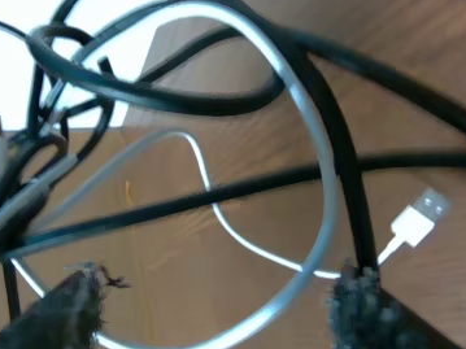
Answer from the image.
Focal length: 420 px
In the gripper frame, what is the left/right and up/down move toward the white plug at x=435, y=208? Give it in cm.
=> right: 12.5, down: 5.0
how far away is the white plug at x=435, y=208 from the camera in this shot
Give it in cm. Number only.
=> 22.9
